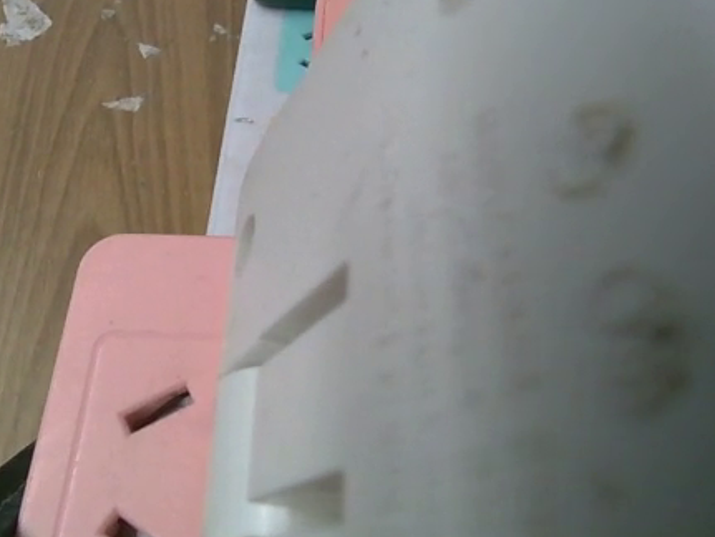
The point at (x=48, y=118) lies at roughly 7.7 inches from the camera.
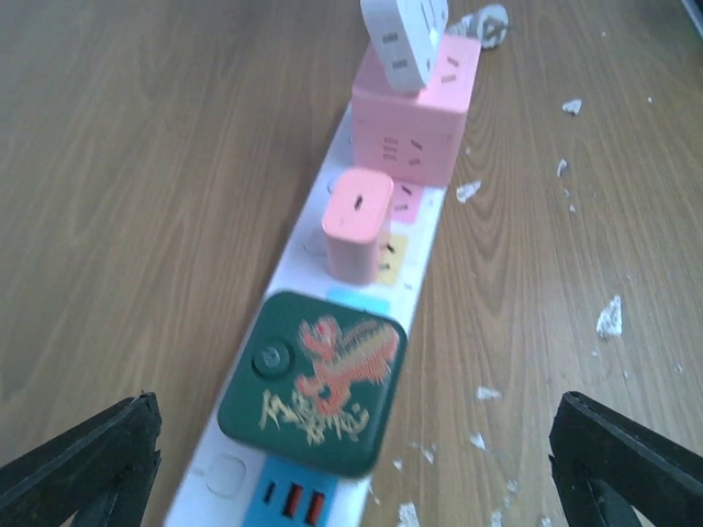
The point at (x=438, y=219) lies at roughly 10.1 inches from the camera.
